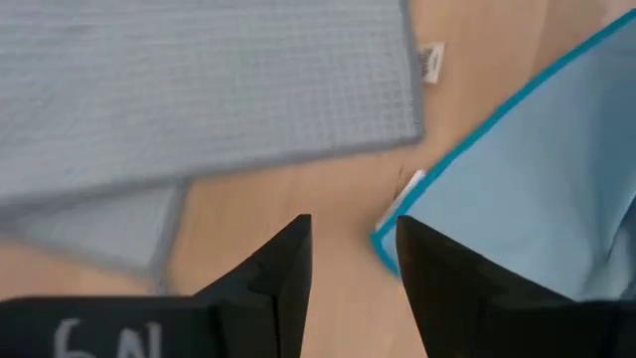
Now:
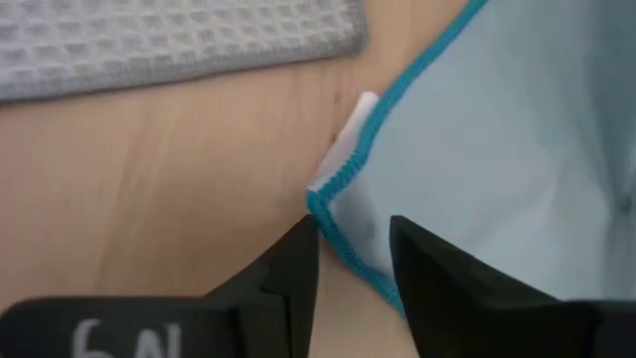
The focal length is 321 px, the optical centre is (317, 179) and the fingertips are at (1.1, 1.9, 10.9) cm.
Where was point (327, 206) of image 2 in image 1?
[381, 240]
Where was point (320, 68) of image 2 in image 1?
[392, 155]
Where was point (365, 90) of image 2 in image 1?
[418, 169]
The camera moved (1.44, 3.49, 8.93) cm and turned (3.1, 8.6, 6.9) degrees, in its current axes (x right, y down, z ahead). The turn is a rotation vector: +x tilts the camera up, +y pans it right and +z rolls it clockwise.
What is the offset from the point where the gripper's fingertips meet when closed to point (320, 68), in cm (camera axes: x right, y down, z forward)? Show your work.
In image 1: (392, 155)
Lens distortion: small
Without the rotation = (392, 155) rotated by (-3.1, -8.6, -6.9) degrees = (340, 167)
Shift in y = 167 - 68 = 99 px
Pixels from centre = 167 - 179 = -12 px
Depth = (focal length · move down - pixels from centre · move ahead) / shift = (321 · 3.49 - (-12) · 8.93) / 99 = (1120.29 - (-107.16)) / 99 = 1227.45 / 99 = 12.4 cm
Right of the camera = (x - centre x) · depth / focal length = (320 - 317) · 12.4 / 321 = 0.1 cm
Down from the camera = (y - centre y) · depth / focal length = (68 - 179) · 12.4 / 321 = -4.3 cm
From the fingertips = (right, down, depth) - fingertips = (0.1, -4.3, 12.4) - (1.1, 1.9, 10.9) = (-1.0, -6.2, 1.5) cm
Between the fingers? no
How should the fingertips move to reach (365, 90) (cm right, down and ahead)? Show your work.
In image 1: (418, 169)
Lens distortion: small
Without the rotation = (418, 169) rotated by (-3.1, -8.6, -6.9) degrees = (366, 178)
Shift in y = 178 - 90 = 88 px
Pixels from centre = 178 - 179 = -1 px
Depth = (focal length · move down - pixels from centre · move ahead) / shift = (321 · 3.49 - (-1) · 8.93) / 88 = (1120.29 - (-8.93)) / 88 = 1129.22 / 88 = 12.8 cm
Right of the camera = (x - centre x) · depth / focal length = (365 - 317) · 12.8 / 321 = 1.9 cm
Down from the camera = (y - centre y) · depth / focal length = (90 - 179) · 12.8 / 321 = -3.5 cm
From the fingertips = (right, down, depth) - fingertips = (1.9, -3.5, 12.8) - (1.1, 1.9, 10.9) = (0.8, -5.4, 1.9) cm
Between the fingers? no
